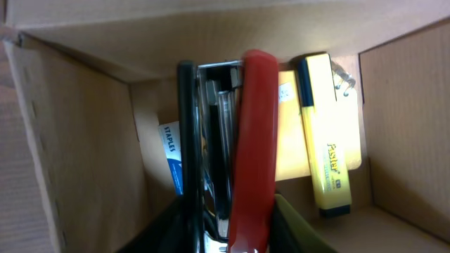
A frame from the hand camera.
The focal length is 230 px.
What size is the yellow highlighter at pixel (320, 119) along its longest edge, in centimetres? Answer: About 11.3 cm, I think.
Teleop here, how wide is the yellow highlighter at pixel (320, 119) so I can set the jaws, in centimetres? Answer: Best guess: 2.2 cm.
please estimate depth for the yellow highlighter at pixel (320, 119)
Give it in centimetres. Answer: Roughly 15.6 cm from the viewpoint.
